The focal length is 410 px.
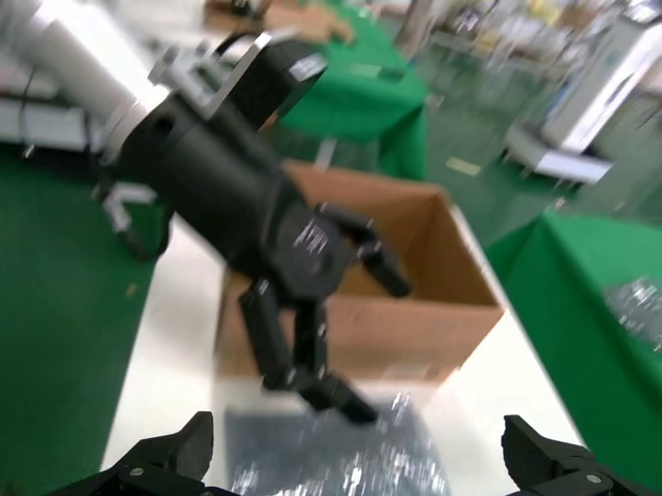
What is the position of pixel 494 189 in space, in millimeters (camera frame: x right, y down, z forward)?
(1031, -390, 2578)

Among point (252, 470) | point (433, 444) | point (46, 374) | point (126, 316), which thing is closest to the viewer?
point (252, 470)

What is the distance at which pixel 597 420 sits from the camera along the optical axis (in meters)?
0.822

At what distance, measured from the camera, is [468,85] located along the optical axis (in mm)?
4109

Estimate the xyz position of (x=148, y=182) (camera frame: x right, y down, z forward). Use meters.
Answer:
(-0.104, -0.039, 0.227)

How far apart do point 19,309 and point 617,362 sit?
1566 millimetres

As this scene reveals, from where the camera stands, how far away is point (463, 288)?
20.94 inches

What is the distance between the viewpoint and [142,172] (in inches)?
8.88

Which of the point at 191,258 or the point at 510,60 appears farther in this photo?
the point at 510,60

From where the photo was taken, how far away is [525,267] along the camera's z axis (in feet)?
3.578

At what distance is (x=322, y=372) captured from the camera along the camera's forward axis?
0.254 metres

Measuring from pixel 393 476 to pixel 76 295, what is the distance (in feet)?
4.049

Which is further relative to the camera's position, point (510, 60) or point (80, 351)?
point (510, 60)

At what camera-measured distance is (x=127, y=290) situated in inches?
53.60

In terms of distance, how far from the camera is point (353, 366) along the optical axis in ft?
1.613

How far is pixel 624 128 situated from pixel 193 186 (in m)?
5.555

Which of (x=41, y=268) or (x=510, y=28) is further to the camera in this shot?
(x=510, y=28)

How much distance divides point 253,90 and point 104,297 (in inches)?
50.63

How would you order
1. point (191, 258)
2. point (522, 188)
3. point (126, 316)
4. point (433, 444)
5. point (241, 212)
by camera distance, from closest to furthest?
point (241, 212), point (433, 444), point (191, 258), point (126, 316), point (522, 188)

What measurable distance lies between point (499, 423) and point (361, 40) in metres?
1.594

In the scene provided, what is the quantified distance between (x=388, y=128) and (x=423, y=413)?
1.173 m

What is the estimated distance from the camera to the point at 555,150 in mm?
2703

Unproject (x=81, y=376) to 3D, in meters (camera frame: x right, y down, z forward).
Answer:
(-0.704, 0.352, 1.121)
